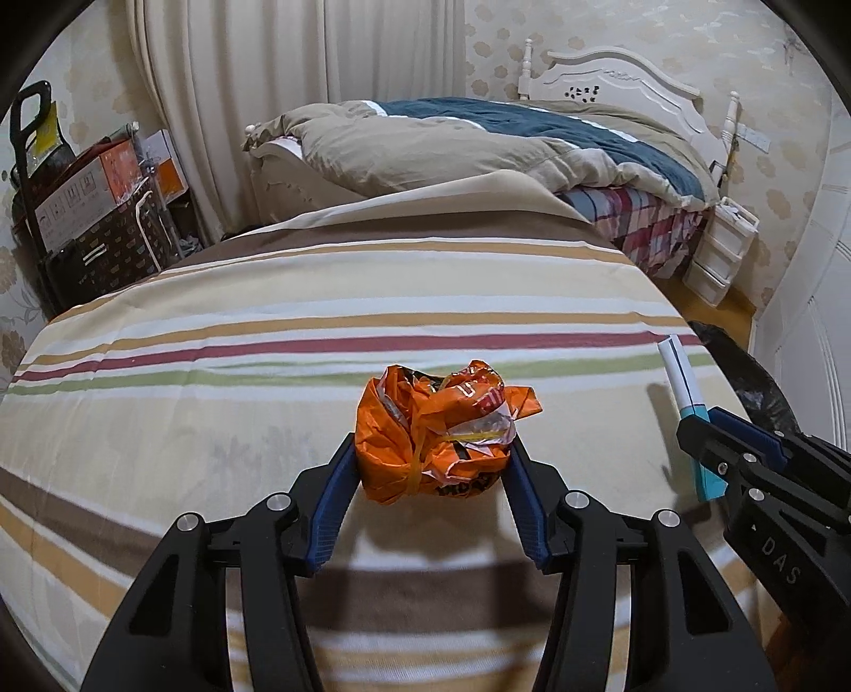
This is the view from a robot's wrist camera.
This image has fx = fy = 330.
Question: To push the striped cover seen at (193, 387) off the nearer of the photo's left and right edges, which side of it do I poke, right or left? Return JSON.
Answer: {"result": "right"}

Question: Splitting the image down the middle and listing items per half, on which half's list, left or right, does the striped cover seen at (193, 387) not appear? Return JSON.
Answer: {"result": "right"}

